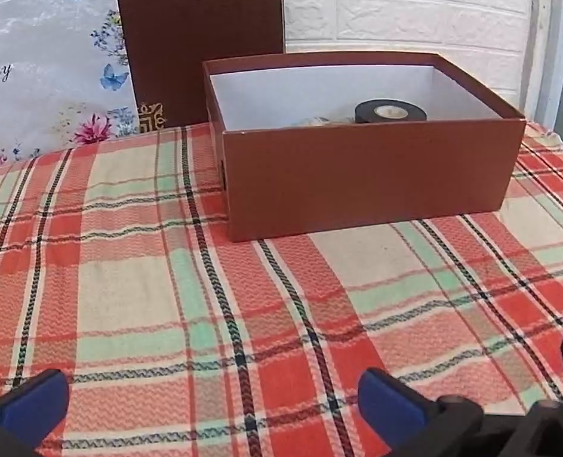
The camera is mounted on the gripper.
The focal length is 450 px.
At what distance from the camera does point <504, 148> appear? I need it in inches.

Approx. 14.8 inches.

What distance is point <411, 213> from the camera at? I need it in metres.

Approx. 0.402 metres.

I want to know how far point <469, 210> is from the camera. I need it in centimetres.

Approx. 41.8 centimetres.

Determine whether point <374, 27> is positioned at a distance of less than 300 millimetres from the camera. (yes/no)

No.

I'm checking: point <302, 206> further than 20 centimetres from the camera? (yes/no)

Yes.

